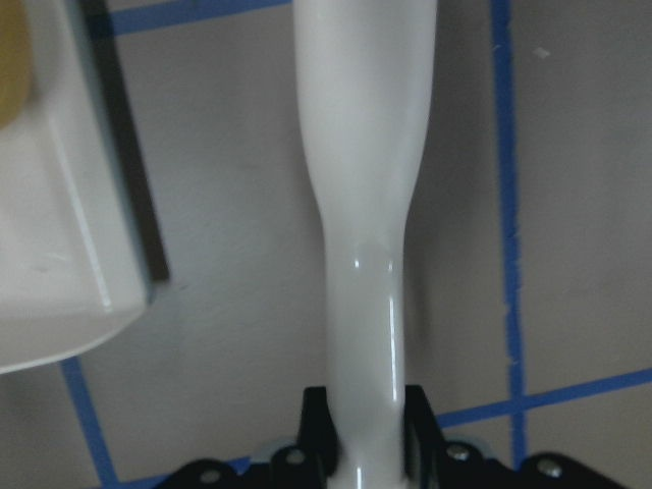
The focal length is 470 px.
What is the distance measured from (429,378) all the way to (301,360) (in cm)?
7.5

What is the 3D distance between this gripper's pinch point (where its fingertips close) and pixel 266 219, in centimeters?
11.4

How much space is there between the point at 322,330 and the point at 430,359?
0.064 m

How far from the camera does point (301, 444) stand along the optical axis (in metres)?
0.119

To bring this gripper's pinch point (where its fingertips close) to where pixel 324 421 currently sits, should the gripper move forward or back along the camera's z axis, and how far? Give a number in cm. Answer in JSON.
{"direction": "back", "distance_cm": 2.6}

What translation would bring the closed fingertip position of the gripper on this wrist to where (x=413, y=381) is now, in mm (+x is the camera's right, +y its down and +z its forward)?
(37, 19, 109)

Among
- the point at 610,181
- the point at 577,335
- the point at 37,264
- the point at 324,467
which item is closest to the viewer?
the point at 324,467

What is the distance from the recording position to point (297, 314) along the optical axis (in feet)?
0.830

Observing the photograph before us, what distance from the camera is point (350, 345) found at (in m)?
0.141

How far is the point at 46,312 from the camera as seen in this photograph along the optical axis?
0.238m

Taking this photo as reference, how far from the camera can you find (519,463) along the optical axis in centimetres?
29.2

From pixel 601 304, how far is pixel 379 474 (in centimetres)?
19.4

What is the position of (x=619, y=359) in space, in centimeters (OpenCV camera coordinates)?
(17.4, 6.7, 28.0)

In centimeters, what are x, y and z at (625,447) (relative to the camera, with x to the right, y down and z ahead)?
(18.8, 12.7, 29.7)

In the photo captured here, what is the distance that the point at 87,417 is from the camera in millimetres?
255

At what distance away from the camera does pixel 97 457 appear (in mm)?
262

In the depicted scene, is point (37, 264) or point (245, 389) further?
point (245, 389)

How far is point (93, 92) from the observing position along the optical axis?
0.216m

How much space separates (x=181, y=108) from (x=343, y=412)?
6.21 inches

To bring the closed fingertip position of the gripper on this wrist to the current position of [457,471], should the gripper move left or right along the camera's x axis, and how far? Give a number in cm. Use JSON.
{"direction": "right", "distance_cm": 1.7}

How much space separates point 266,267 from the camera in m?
0.245

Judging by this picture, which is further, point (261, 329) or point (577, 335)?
point (577, 335)

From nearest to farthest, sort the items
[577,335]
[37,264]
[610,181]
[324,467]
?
[324,467], [37,264], [610,181], [577,335]

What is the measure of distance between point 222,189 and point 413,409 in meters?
0.142

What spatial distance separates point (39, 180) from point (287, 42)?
13.3cm

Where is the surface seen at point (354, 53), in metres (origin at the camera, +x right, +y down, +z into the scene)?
(0.007, -0.053, 0.131)
